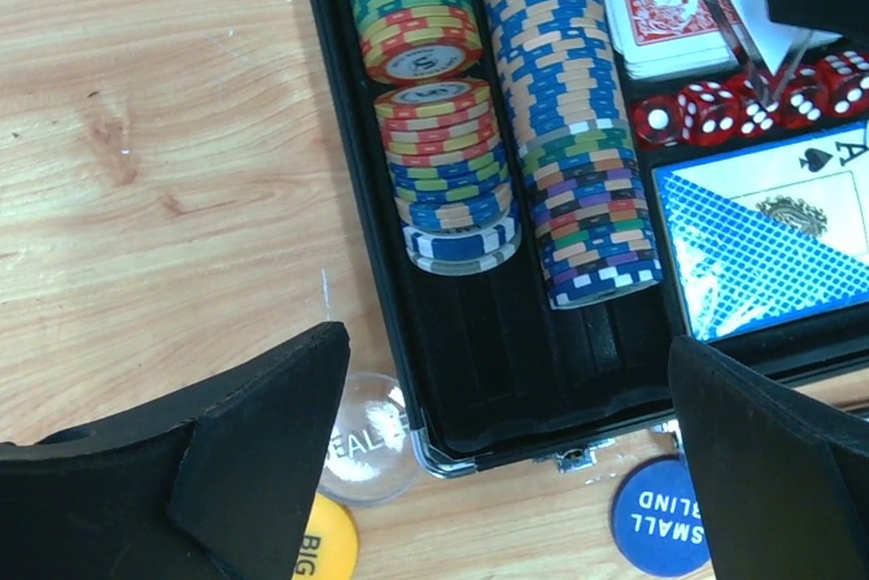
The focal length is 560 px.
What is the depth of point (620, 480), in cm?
22.5
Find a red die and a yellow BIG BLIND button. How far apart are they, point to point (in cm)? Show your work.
Red die: pixel (707, 100), depth ≈ 19.6 cm
Yellow BIG BLIND button: pixel (328, 541), depth ≈ 20.9 cm
Gap across the image ≈ 21.2 cm
Depth gap = 20.9 − 19.6 = 1.3 cm
Total distance = √(gap across the image² + depth gap²) = √(21.2² + 1.3²) = 21.2 cm
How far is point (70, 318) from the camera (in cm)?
20.5
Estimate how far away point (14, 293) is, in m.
0.204
